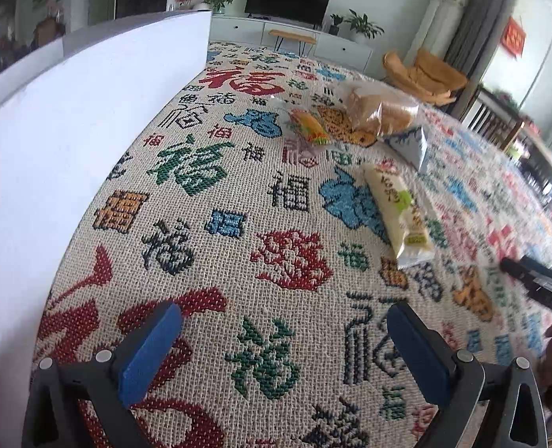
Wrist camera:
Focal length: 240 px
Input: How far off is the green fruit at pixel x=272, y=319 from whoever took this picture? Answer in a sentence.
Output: I don't see the green fruit anywhere in the frame.
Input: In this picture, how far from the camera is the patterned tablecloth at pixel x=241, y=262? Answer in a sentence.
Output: The distance from the camera to the patterned tablecloth at pixel x=241, y=262 comes out to 13.5 centimeters.
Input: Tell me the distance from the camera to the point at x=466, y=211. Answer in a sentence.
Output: Measured from the camera, the point at x=466, y=211 is 22.2 centimeters away.
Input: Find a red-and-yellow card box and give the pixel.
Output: The camera can't see the red-and-yellow card box from here.
